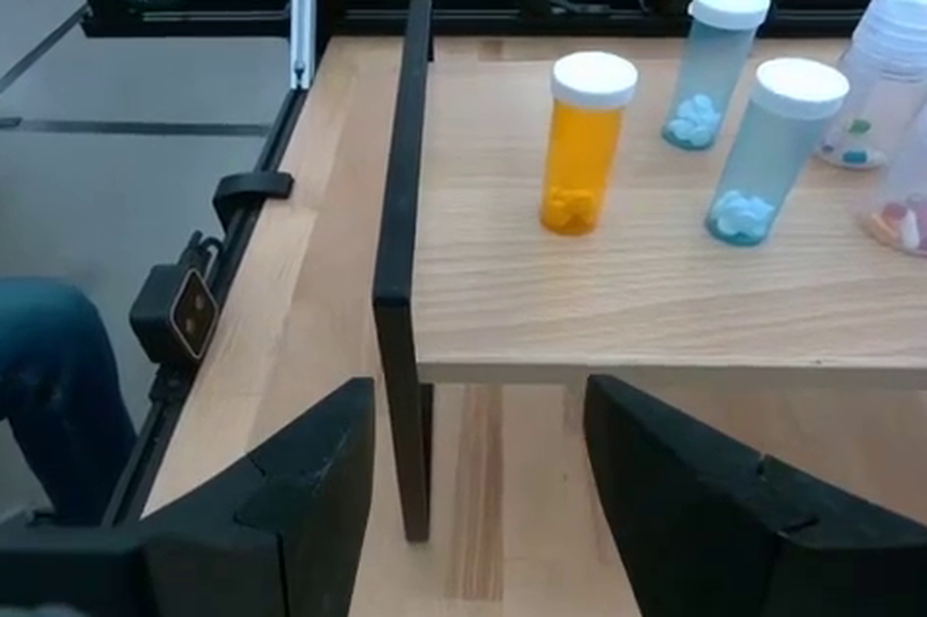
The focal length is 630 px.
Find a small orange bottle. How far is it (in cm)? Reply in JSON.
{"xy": [596, 75], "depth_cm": 20.0}
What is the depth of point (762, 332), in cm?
20.3
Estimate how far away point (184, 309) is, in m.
0.36
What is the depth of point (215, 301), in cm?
41.4
